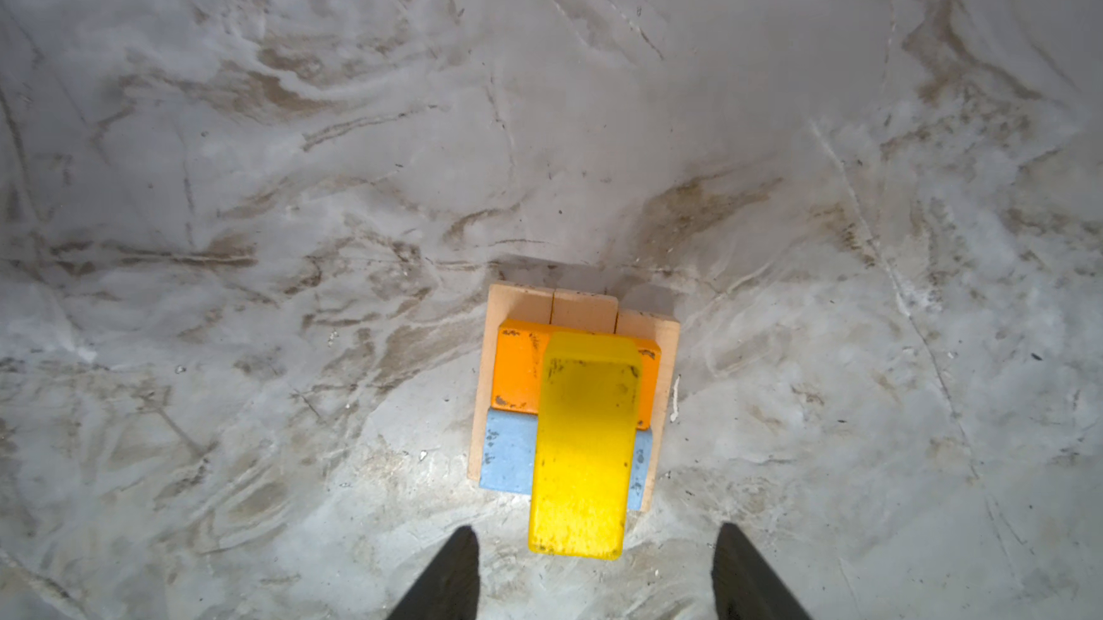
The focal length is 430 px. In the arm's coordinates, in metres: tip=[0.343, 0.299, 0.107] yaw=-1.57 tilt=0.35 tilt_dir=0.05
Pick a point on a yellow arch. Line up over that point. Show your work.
Yellow arch: pixel (582, 442)
Where the gripper would land: (593, 480)
Error right in the picture: about -0.003 m
Error up in the picture: about 0.011 m
Picture right, in the arm's axes = (cos(yaw), sin(yaw)) = (cos(-1.57), sin(-1.57)) = (0.001, -1.000)
Picture up, in the arm's axes = (-sin(yaw), cos(yaw)) = (1.000, 0.001)
Move = error right * picture right + error up * picture up = -0.003 * (0.001, -1.000) + 0.011 * (1.000, 0.001) = (0.011, 0.003) m
Goal = tip + move = (0.343, 0.299) + (0.011, 0.003) = (0.354, 0.302) m
Length of the move = sqrt(0.011^2 + 0.003^2) = 0.011 m
Lined up to begin with (within 0.02 m)? 0.011 < 0.02, so yes
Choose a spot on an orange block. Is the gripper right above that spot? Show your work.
Orange block: pixel (518, 366)
Where the gripper would land: (593, 480)
Error right in the picture: about -0.026 m
Error up in the picture: about 0.024 m
Picture right, in the arm's axes = (cos(yaw), sin(yaw)) = (cos(-1.57), sin(-1.57)) = (0.001, -1.000)
Picture up, in the arm's axes = (-sin(yaw), cos(yaw)) = (1.000, 0.001)
Move = error right * picture right + error up * picture up = -0.026 * (0.001, -1.000) + 0.024 * (1.000, 0.001) = (0.024, 0.026) m
Goal = tip + move = (0.343, 0.299) + (0.024, 0.026) = (0.367, 0.325) m
Length of the move = sqrt(0.024^2 + 0.026^2) = 0.035 m
Lined up (within 0.02 m)? 0.035 >= 0.02, so no
